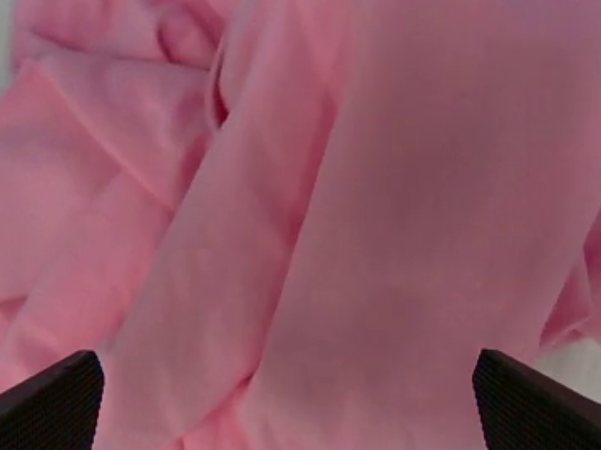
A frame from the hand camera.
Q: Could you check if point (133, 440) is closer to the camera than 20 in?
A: yes
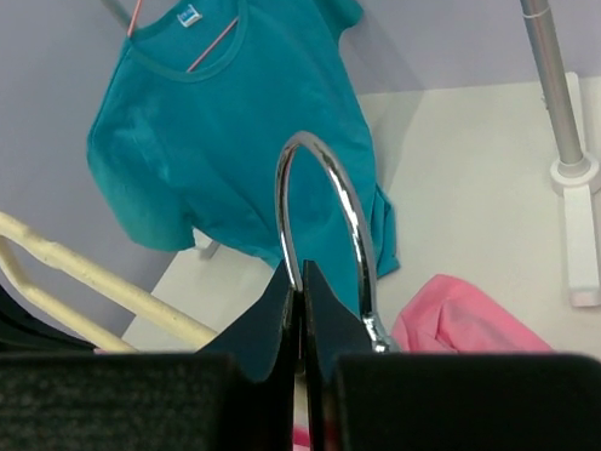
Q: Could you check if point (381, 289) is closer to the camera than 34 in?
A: yes
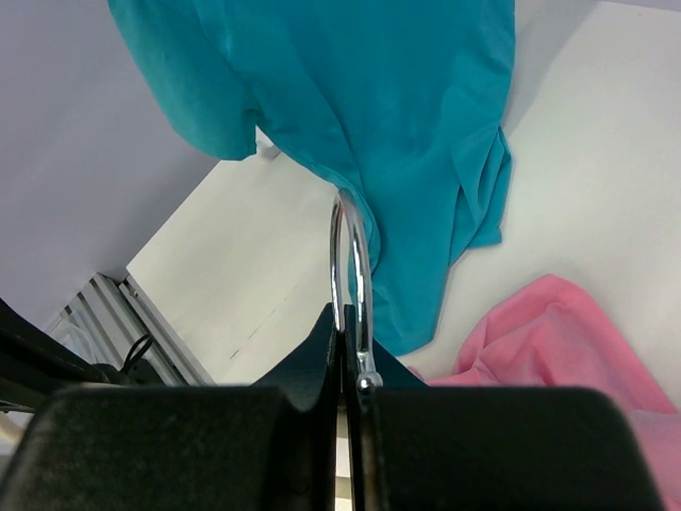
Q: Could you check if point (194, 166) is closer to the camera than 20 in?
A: no
